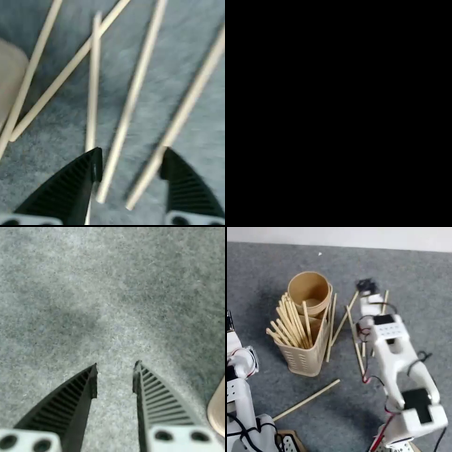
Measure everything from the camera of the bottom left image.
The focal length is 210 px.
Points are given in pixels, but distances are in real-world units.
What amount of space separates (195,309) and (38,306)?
13.3 cm

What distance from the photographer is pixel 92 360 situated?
17.4cm

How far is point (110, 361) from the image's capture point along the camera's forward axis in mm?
174

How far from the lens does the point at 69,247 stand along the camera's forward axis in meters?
0.189

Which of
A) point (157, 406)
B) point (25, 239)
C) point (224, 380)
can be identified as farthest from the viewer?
point (25, 239)

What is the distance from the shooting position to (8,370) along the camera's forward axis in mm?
176

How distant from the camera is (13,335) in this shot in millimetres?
180

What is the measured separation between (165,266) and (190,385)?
0.101 metres

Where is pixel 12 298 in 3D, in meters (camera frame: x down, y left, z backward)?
(-0.036, 0.087, -0.184)

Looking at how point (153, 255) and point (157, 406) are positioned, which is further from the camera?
point (153, 255)

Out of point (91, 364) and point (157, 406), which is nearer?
point (157, 406)

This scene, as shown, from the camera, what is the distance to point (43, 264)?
0.614 ft

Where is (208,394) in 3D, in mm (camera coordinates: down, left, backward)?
(43, -75, -168)

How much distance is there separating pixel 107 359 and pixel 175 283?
0.281 ft

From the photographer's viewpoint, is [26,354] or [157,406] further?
[26,354]

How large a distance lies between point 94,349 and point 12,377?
72 mm

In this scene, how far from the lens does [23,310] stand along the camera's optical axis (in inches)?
7.17

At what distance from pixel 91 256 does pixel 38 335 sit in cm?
8.4

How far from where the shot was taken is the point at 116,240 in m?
0.188

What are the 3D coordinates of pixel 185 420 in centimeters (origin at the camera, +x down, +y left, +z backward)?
(3.1, -2.8, -8.2)

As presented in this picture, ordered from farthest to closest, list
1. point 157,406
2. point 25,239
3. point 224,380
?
point 25,239, point 224,380, point 157,406

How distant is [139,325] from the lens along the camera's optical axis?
0.581 ft

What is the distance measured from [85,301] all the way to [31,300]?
1.87 inches
